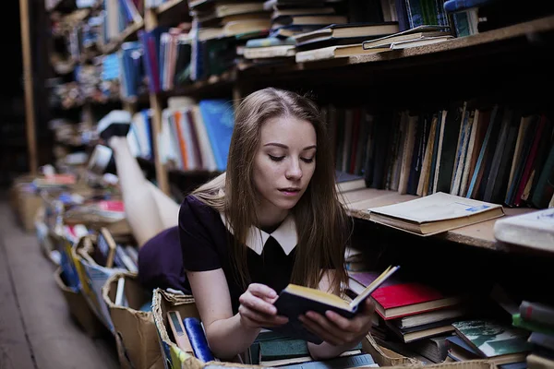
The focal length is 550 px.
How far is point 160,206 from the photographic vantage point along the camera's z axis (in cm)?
218

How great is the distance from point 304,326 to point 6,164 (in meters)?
6.47

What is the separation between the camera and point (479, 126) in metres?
1.27

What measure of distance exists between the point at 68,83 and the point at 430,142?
4.83 metres

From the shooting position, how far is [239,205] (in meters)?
1.18

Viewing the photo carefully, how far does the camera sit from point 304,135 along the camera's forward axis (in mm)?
1129

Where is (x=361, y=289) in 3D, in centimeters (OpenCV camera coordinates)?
(22, 27, 141)

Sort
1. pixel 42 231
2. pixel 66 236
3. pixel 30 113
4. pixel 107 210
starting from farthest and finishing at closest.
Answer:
pixel 30 113, pixel 42 231, pixel 107 210, pixel 66 236

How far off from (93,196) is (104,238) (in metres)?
1.29

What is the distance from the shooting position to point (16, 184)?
4121mm

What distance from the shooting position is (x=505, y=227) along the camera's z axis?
3.01 ft

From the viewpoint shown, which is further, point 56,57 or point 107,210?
point 56,57

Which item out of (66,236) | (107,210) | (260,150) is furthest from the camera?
(107,210)

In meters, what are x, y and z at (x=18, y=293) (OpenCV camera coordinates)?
(-1.16, 0.49, 2.45)

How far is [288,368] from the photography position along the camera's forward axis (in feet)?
3.72

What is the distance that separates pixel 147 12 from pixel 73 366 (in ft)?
5.74

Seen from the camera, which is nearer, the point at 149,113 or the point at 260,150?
the point at 260,150

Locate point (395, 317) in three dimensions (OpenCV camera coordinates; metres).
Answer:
(0.27, 0.30, 1.23)

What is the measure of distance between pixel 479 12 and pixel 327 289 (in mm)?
661

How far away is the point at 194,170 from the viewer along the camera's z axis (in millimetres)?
2371

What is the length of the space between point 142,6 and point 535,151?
8.21 feet

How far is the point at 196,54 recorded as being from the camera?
82.7 inches

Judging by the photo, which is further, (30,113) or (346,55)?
(30,113)
